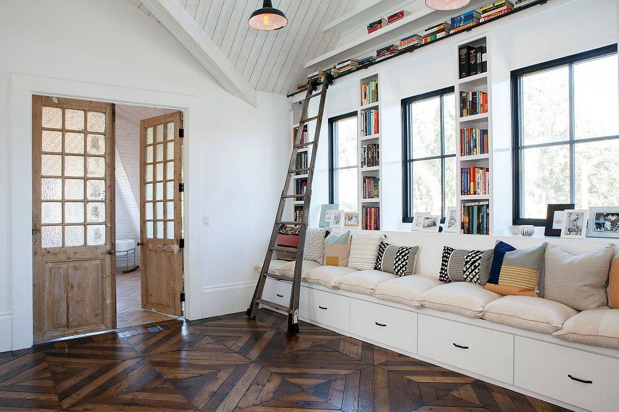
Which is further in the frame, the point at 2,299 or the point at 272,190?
the point at 272,190

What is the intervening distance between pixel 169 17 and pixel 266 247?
2779 mm

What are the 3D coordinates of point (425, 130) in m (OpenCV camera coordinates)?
(1.23, -0.80, 4.59)

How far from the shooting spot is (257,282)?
4926mm

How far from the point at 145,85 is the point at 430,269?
3.40 m

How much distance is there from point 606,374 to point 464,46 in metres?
2.73

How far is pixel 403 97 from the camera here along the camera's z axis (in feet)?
15.1

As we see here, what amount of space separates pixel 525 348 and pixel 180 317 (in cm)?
355

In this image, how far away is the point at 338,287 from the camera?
4102mm

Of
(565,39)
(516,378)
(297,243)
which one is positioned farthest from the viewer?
(297,243)

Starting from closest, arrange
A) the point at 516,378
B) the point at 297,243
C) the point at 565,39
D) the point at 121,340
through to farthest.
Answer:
the point at 516,378
the point at 565,39
the point at 121,340
the point at 297,243

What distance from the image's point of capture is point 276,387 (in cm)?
295

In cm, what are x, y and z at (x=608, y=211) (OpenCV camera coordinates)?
(207, 4, 301)

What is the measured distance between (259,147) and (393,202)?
1.85 meters

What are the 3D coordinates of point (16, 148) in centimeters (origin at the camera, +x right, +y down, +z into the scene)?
(-259, -51, 383)

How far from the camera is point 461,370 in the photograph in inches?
122

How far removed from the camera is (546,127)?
361 cm

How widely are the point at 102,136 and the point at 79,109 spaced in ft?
1.06

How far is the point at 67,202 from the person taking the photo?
4.24m

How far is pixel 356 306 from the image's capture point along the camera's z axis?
3.95 m

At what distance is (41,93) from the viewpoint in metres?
3.99

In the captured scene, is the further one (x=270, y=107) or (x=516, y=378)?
(x=270, y=107)

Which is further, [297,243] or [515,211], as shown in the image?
[297,243]
